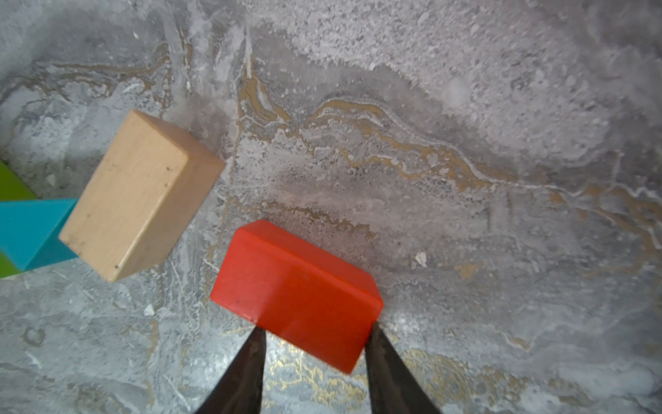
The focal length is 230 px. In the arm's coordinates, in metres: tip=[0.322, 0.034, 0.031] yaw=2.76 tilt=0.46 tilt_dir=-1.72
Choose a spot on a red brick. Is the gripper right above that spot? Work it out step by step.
Red brick: at (294, 287)
Spot straight below the gripper: (319, 336)
Offset right in the image ≈ -0.008 m
Offset up in the image ≈ 0.023 m
Image right, in the arm's axes = (cos(yaw), sin(yaw)) = (cos(2.76), sin(2.76)) = (-0.928, 0.372)
Image up, in the arm's axes = (-sin(yaw), cos(yaw)) = (-0.372, -0.928)
Move = offset right × image right + offset up × image up = -0.008 × (-0.928, 0.372) + 0.023 × (-0.372, -0.928) = (-0.001, -0.024) m
New position = tip + move = (0.322, 0.034) + (-0.001, -0.024) = (0.321, 0.010) m
Length of the move = √((-0.001)² + (-0.024)²) = 0.024 m
Lined up (within 0.02 m)? 0.024 ≥ 0.02, so no
